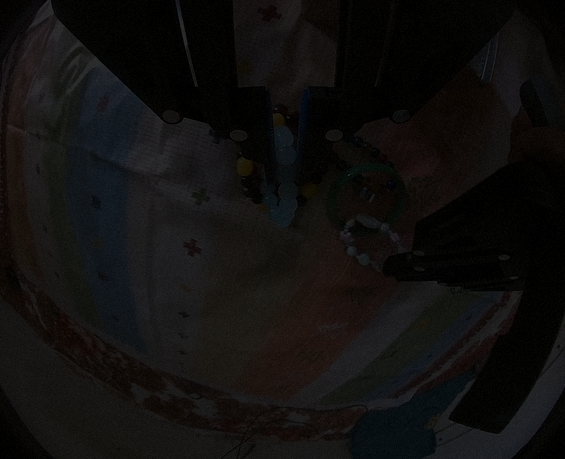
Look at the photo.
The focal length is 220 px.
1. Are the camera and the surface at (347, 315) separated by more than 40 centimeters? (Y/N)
N.
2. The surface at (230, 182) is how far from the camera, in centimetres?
17.1
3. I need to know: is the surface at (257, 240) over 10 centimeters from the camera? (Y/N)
Y.
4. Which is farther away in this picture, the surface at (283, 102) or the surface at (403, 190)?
surface at (403, 190)
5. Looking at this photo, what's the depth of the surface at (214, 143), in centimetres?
15.6
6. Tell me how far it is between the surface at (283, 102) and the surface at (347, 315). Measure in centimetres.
23.5
